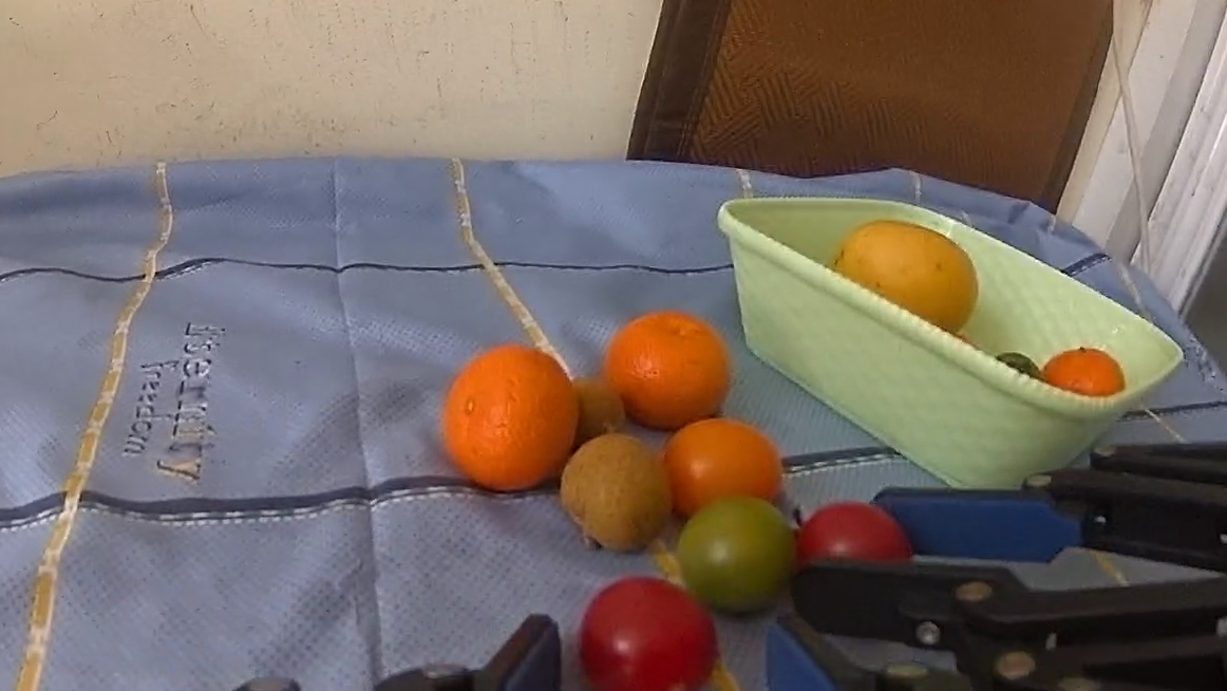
The green tomato width (meters)?
=> 0.029 metres
What is the depth value of the green tomato (meters)?
=> 0.184 metres
